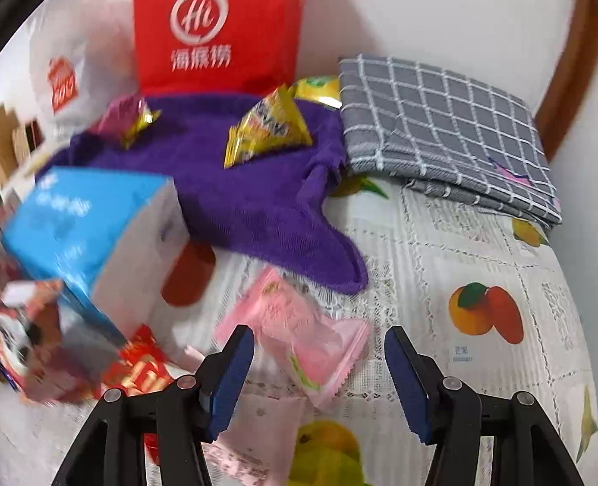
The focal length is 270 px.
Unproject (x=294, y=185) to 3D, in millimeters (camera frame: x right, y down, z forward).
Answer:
(-5, -49, 226)

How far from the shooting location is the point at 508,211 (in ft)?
0.81

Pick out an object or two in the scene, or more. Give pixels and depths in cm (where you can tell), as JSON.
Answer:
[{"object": "blue box", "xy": [86, 228]}, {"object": "pink packet", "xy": [297, 327]}, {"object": "magenta snack", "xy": [124, 118], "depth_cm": 23.9}, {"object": "folded grey checked cloth", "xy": [444, 120], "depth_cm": 28.3}, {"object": "yellow triangular snack", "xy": [267, 133], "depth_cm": 23.7}, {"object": "purple towel", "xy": [250, 194]}]

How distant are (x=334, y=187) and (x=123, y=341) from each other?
19.1cm

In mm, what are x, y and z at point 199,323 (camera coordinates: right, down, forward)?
(-59, 46, 145)

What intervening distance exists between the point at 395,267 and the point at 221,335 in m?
0.12

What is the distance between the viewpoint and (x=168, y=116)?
0.31 meters

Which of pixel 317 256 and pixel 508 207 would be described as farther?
pixel 508 207

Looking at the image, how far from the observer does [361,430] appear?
0.11 m

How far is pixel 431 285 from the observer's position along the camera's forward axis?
0.565 ft

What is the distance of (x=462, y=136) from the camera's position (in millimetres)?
276

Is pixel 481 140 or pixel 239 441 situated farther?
pixel 481 140

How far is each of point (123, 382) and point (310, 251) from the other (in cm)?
12.7

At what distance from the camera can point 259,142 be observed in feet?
0.79

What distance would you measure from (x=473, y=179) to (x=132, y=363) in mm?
314

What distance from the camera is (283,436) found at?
3.63 inches

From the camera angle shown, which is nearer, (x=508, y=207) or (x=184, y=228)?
(x=184, y=228)

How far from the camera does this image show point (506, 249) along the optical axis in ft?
0.68
